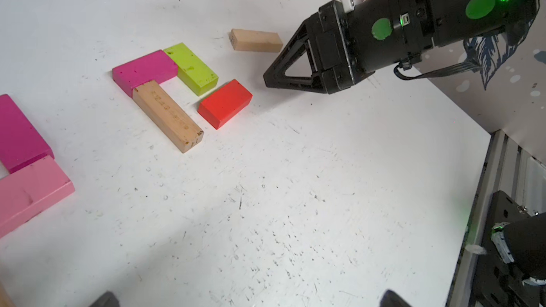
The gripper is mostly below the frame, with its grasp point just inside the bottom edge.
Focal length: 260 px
Robot, how far forward along the approach axis is the light pink block at (x=11, y=200) from your fingertips, in centimeters? Roughly is fine. Answer: 8 cm
